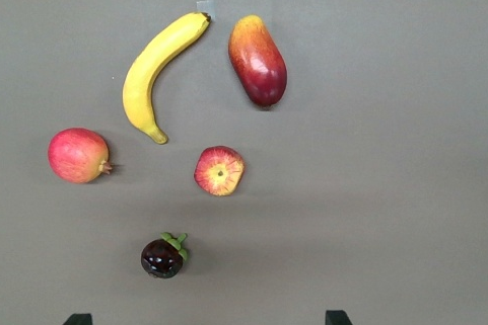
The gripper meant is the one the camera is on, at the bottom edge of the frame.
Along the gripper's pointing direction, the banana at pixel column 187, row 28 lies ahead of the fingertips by 37.7 centimeters.
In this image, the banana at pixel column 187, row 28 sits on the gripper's left.
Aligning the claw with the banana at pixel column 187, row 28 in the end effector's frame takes 5.6 centimeters to the left and 22.1 centimeters up.
